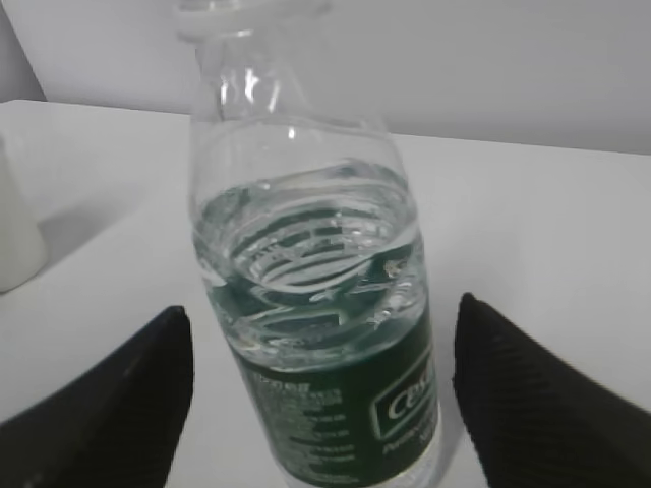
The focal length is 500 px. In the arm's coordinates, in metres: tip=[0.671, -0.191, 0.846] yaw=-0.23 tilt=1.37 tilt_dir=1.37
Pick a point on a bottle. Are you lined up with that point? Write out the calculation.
Bottle: pixel (356, 319)
Spot straight below the gripper: (323, 330)
Gap right in the picture ~ 0.008 m
Gap up in the picture ~ 0.001 m
Picture right, in the arm's axes = (cos(yaw), sin(yaw)) = (cos(-0.23), sin(-0.23)) = (0.974, -0.228)
Picture up, in the arm's axes = (-sin(yaw), cos(yaw)) = (0.228, 0.974)
Move = gap right * picture right + gap up * picture up = 0.008 * (0.974, -0.228) + 0.001 * (0.228, 0.974) = (0.008, -0.001) m
Target = tip + move = (0.671, -0.191) + (0.008, -0.001) = (0.679, -0.192) m
Length of the move = sqrt(0.008**2 + (-0.001)**2) = 0.008 m
Lined up (within 0.02 m)? 0.008 < 0.02, so yes
